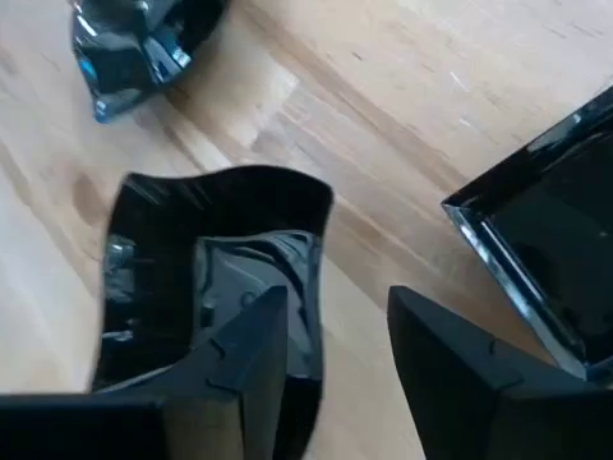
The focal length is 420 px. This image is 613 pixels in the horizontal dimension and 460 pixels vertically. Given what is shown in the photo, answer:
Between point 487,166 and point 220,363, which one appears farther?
point 487,166

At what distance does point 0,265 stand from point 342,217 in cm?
20.0

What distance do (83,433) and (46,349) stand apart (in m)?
0.208

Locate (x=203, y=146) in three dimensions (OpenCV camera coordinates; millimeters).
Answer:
(-45, -37, 180)

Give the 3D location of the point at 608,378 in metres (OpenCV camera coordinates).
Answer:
(0.075, 0.037, 0.102)

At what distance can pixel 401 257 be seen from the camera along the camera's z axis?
0.141m

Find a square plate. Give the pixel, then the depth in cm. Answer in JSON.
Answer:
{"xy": [590, 243], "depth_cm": 11.1}

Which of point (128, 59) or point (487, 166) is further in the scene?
point (128, 59)

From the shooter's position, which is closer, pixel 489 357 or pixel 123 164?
pixel 489 357

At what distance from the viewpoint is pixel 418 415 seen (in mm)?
86

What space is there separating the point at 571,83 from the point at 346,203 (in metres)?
0.080

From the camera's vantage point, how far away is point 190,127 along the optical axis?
184mm

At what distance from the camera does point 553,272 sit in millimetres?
113

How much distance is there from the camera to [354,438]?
0.140 meters

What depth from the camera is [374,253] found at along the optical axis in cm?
14.5

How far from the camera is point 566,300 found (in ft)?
0.363

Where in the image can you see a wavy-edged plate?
(207, 276)

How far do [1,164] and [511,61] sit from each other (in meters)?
0.266

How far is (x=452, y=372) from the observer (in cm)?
6.9
